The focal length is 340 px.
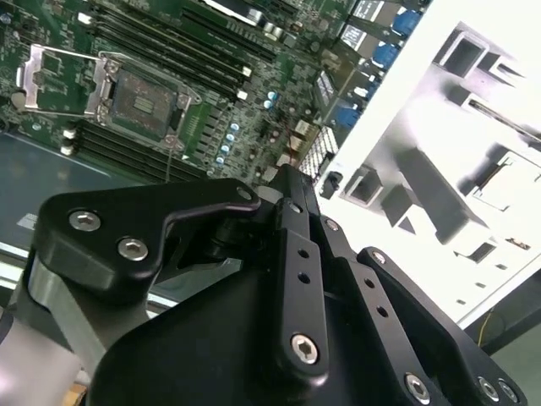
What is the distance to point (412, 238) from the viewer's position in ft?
1.425

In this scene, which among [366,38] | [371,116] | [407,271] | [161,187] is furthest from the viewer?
[407,271]

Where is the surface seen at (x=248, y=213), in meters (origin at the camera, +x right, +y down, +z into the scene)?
(-0.007, 0.004, 0.107)

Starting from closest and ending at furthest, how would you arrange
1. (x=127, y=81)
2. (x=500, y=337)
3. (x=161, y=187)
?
(x=161, y=187) → (x=127, y=81) → (x=500, y=337)

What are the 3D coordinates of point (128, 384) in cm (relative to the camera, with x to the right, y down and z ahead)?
(-2.2, 2.8, 5.1)

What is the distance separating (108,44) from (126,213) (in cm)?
29.8

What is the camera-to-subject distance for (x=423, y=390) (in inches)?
2.54

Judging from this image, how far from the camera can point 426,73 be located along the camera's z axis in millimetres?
324

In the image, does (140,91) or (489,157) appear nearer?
(140,91)

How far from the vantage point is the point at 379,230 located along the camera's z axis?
43.0cm

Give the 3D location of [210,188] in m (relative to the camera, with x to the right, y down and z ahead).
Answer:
(-0.019, -0.004, 0.105)

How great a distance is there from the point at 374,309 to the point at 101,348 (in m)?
0.060

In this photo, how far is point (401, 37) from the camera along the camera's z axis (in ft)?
0.622

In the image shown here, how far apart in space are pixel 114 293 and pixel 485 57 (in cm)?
36.2

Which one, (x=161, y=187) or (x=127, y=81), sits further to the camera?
(x=127, y=81)

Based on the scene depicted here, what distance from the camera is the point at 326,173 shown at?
204 millimetres

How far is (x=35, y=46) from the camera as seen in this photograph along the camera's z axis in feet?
0.868

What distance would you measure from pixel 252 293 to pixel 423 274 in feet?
1.486

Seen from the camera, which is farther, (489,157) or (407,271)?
(407,271)

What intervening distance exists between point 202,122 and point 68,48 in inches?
5.52

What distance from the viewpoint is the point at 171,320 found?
6.5 cm

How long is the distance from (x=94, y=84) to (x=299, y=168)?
0.220 meters

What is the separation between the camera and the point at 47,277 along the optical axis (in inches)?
2.78
